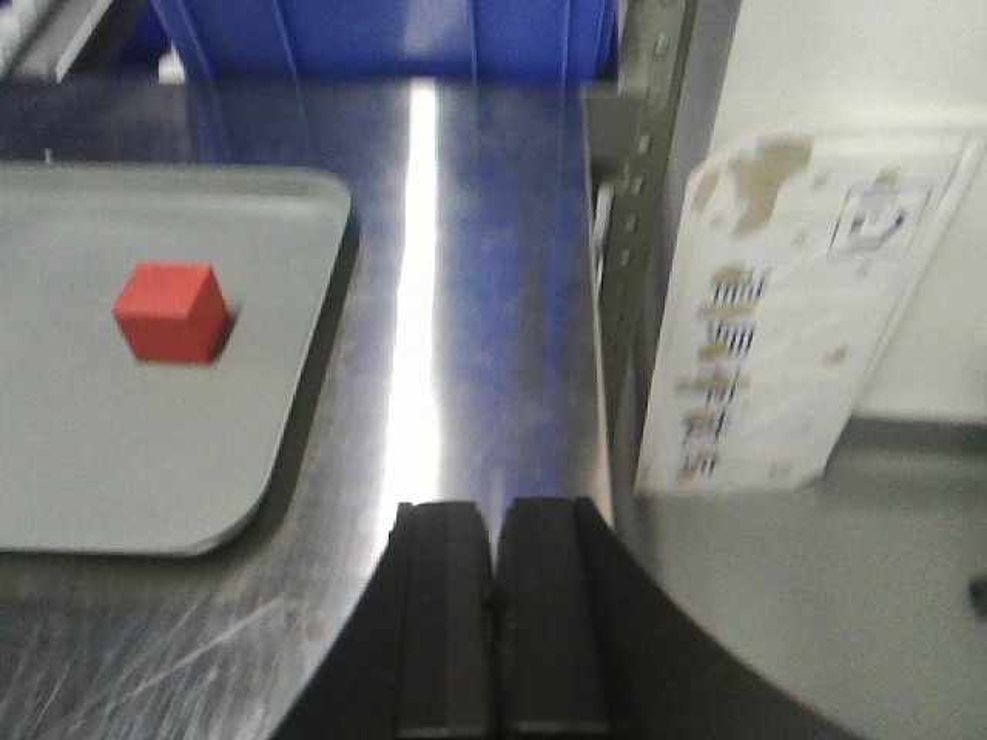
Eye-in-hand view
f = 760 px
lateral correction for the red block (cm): 13.9 to the left
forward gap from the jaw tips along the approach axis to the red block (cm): 22.0
